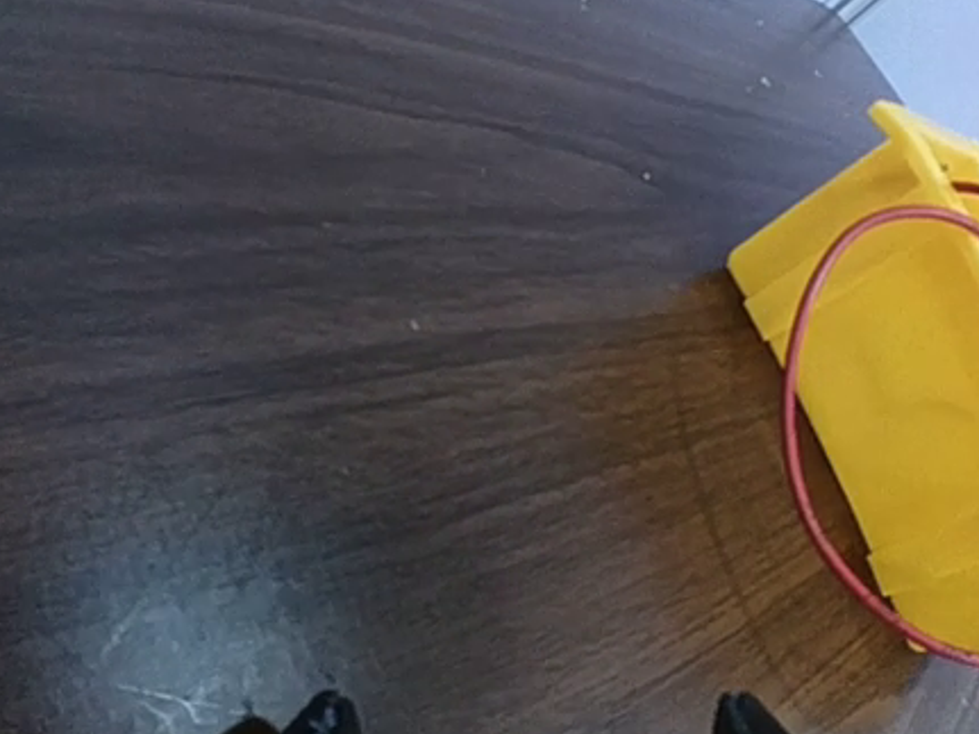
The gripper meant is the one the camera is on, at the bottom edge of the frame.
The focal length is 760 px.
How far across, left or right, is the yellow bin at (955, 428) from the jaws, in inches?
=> Right: 4.7 in.
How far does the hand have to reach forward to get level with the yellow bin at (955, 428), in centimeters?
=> 10.4 cm.
